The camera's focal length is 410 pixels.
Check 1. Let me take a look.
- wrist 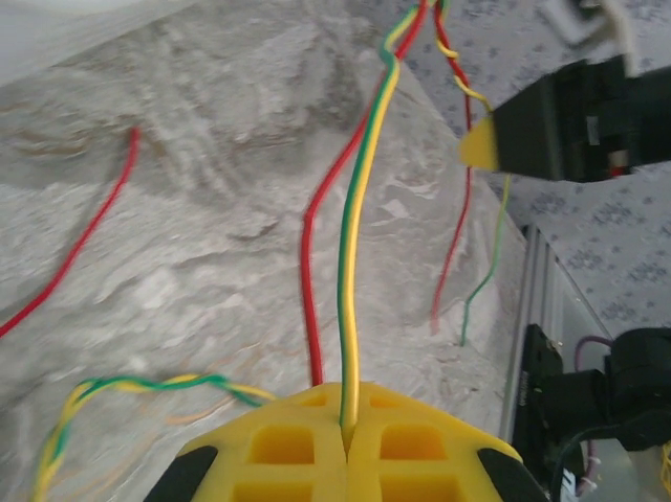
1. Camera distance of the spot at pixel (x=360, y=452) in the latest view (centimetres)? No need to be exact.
6 centimetres
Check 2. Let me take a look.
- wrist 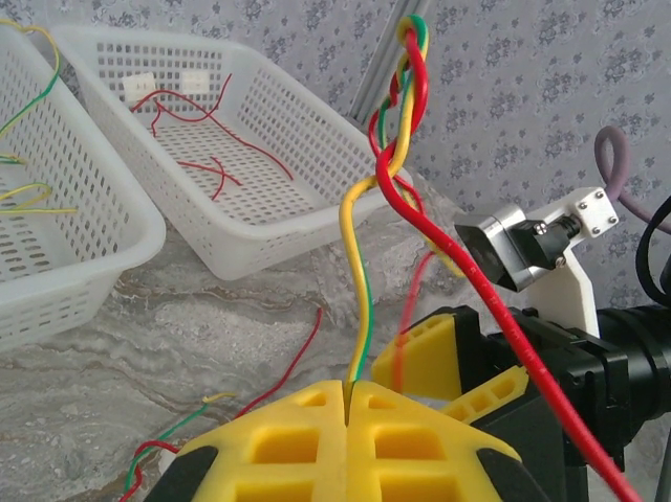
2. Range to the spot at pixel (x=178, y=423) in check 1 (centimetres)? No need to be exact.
18 centimetres
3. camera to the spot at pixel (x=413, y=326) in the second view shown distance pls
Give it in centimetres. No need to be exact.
27 centimetres
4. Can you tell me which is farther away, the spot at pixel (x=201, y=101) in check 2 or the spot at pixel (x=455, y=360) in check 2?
The spot at pixel (x=201, y=101) in check 2
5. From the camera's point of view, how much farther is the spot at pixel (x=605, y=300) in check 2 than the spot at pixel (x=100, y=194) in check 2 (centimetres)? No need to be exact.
35 centimetres
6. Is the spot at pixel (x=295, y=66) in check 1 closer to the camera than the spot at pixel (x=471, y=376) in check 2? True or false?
False
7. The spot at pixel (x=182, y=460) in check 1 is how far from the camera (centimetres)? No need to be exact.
6 centimetres
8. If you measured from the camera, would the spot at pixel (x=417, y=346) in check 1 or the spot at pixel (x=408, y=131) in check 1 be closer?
The spot at pixel (x=417, y=346) in check 1
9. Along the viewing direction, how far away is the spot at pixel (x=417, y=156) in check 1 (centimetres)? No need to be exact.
44 centimetres
